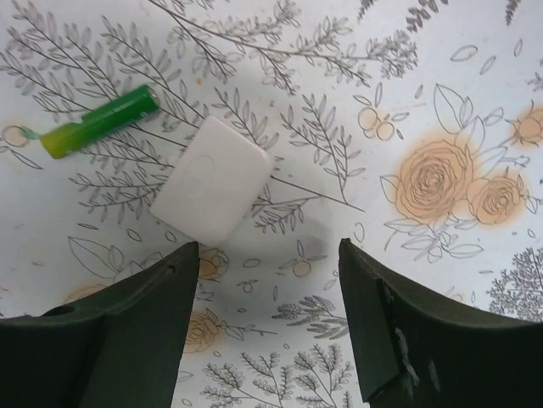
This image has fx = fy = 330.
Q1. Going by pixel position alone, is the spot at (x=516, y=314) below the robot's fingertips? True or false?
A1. true

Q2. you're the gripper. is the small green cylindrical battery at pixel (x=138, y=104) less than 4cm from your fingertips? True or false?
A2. false

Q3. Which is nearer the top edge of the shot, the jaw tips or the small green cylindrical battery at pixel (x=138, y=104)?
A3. the small green cylindrical battery at pixel (x=138, y=104)

